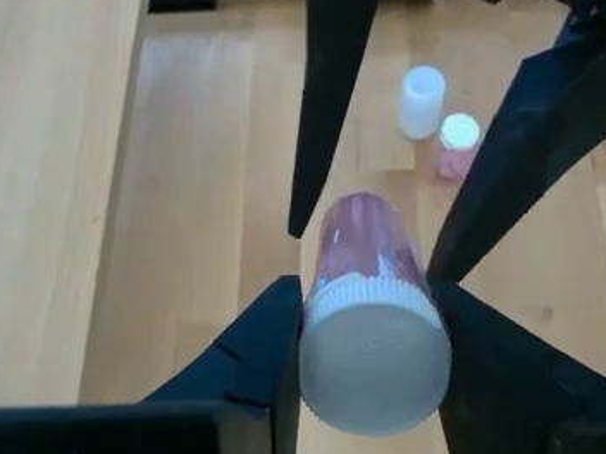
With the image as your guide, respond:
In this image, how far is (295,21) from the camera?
0.519m

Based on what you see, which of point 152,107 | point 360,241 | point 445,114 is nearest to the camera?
point 360,241

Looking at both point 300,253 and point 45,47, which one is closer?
point 45,47

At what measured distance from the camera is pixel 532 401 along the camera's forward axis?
60 mm

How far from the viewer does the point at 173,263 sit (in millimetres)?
451

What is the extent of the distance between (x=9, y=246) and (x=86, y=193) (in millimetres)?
50

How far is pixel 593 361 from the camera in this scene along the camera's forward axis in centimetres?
38.8

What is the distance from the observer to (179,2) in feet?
1.758

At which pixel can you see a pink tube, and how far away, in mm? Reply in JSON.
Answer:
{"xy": [364, 250], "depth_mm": 107}

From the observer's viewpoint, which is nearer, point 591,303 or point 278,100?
point 591,303

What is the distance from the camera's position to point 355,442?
390mm

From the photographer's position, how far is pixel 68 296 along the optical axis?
29.6cm

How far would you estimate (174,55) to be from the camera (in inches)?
20.49

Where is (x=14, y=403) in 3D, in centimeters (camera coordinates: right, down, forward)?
(-14.1, 8.6, 27.9)

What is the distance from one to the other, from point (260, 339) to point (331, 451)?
344 millimetres

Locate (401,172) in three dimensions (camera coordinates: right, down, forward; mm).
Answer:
(82, -45, 455)

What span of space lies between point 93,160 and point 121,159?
15mm
